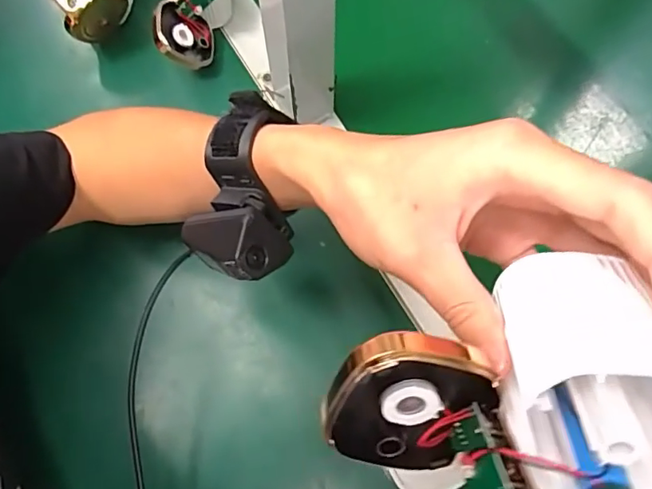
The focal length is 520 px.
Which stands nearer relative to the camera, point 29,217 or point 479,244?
point 479,244

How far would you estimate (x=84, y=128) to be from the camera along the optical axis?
1.086ft

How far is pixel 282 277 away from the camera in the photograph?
0.407 metres

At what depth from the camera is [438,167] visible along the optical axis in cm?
18.7

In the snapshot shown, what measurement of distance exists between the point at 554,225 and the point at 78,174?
0.280m

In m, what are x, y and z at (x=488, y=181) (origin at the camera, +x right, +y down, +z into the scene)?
(0.054, -0.021, 0.175)

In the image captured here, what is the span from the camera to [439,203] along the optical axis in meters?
0.186

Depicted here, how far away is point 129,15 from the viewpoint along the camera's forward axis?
1.618 feet

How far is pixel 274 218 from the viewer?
25.4 centimetres

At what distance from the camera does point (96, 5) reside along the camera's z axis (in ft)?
1.388

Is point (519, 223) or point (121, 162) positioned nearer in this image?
point (519, 223)

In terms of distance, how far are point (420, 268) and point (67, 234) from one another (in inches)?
11.30

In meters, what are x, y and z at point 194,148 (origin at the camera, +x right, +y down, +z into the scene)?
(-0.072, -0.053, 0.282)

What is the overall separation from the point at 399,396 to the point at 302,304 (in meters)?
0.241

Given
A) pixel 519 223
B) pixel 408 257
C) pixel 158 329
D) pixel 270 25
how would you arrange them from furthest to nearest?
pixel 270 25 → pixel 158 329 → pixel 519 223 → pixel 408 257

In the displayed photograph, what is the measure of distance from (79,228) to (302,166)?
22.6 cm

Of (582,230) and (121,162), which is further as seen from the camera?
(121,162)

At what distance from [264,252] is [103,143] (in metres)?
0.155

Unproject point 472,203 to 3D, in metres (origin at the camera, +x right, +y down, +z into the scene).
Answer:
(0.051, -0.014, 0.182)

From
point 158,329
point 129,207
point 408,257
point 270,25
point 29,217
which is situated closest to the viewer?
point 408,257

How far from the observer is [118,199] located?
331 mm

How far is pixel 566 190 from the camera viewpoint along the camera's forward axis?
0.530ft

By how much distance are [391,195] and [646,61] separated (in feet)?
1.451
